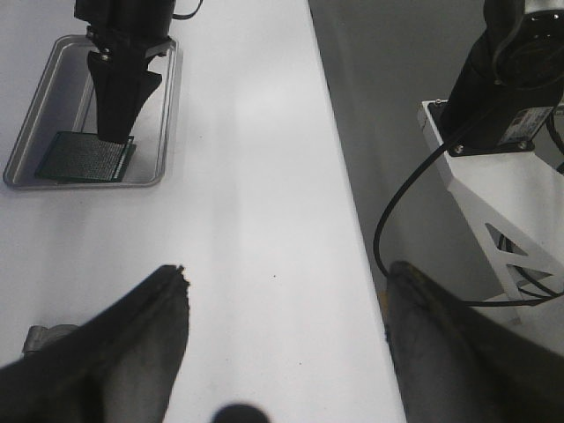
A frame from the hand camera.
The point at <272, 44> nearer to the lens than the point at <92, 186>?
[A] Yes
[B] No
[B]
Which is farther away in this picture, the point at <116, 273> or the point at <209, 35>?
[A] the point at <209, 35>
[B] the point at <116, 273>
[A]
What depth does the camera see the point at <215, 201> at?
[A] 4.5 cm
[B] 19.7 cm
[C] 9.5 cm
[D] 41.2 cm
[D]
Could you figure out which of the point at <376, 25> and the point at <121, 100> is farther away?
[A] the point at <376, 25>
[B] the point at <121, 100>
[A]
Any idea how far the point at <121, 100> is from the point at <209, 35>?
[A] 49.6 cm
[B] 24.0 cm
[B]
